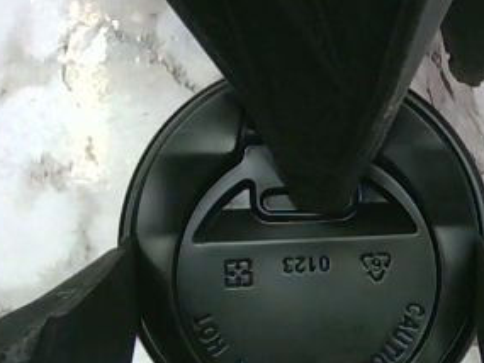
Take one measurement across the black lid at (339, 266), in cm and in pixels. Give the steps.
Real span ≈ 7.3 cm
Edges: (142, 254), (470, 274)
Span in pixels = √((470 - 142)² + (274 - 254)²) = 329 px
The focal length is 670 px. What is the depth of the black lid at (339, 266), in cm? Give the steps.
Distance = focal length · real span / span in pixels = 670 · 7.3 / 329 = 14.9 cm
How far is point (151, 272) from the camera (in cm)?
14.6
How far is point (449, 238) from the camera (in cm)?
14.9
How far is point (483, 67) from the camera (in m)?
0.204
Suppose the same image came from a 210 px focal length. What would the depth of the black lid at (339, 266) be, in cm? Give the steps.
Distance = focal length · real span / span in pixels = 210 · 7.3 / 329 = 4.7 cm
